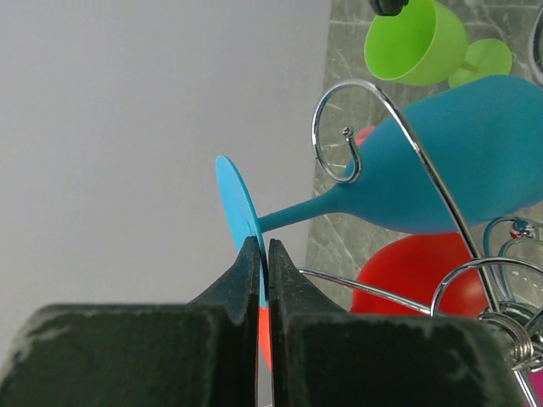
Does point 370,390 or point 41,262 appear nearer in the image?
point 370,390

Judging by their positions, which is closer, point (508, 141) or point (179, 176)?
point (508, 141)

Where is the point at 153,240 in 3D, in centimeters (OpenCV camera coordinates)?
(-18.8, 5.6, 53.5)

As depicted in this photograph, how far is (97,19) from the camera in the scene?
0.43m

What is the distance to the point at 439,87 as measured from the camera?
1.508ft

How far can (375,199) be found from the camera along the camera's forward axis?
0.17 meters

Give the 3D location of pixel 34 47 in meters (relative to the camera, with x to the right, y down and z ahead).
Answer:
(-0.294, -0.197, 0.408)

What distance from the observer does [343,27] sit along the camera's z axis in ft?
1.99

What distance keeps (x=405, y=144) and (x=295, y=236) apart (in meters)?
0.54

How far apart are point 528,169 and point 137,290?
529mm

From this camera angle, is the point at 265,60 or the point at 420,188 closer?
the point at 420,188

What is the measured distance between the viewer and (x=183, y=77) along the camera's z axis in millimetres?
512

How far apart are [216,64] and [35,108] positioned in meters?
0.27

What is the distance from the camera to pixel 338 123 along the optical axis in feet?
2.05

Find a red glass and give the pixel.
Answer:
(407,271)

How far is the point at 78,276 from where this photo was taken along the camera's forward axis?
0.48 metres

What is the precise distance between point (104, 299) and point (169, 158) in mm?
241

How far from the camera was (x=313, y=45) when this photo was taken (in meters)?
0.63
